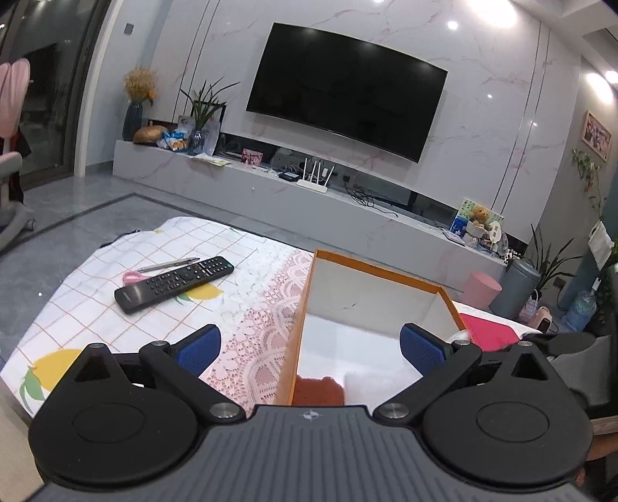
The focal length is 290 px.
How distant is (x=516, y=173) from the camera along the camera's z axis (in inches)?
64.86

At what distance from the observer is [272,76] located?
5.248 feet

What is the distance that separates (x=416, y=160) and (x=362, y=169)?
0.371 meters

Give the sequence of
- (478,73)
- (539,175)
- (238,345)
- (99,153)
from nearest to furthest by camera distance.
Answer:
1. (238,345)
2. (478,73)
3. (539,175)
4. (99,153)

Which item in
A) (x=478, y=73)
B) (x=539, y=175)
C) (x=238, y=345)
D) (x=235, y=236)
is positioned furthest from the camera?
(x=539, y=175)

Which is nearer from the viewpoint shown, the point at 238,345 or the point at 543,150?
the point at 238,345

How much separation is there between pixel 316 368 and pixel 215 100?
2.058 metres

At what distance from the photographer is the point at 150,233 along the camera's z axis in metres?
0.537

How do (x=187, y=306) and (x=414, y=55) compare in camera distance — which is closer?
(x=187, y=306)

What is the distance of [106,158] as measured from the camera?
74.44 inches

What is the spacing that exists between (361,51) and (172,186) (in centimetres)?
156.5

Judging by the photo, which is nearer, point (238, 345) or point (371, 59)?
point (238, 345)

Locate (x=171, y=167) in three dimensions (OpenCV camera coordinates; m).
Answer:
(-0.963, -0.644, 1.783)

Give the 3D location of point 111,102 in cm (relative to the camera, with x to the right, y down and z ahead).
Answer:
(-159.6, -126.2, 165.1)

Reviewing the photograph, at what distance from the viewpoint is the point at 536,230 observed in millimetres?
1761

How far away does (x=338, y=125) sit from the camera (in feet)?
5.506

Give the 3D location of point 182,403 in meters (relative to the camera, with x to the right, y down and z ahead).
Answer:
(-0.031, 0.036, 0.060)

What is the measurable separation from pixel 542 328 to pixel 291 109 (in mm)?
2100

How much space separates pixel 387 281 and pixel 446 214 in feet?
5.694

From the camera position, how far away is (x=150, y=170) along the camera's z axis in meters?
1.814

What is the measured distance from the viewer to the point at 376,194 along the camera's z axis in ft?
6.309

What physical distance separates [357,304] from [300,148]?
165.8 centimetres

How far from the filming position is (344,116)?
1647 millimetres
